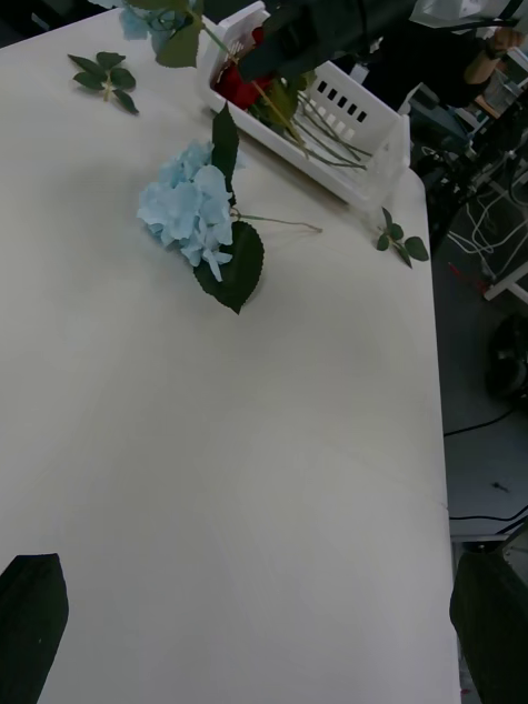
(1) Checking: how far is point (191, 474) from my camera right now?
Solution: 36.7 centimeters
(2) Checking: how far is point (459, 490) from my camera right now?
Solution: 170.2 centimeters
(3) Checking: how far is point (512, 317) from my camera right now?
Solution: 243.4 centimeters
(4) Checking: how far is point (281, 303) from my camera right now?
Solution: 54.8 centimeters
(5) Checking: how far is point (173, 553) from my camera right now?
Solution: 32.6 centimeters
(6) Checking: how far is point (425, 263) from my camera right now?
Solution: 82.4 centimeters
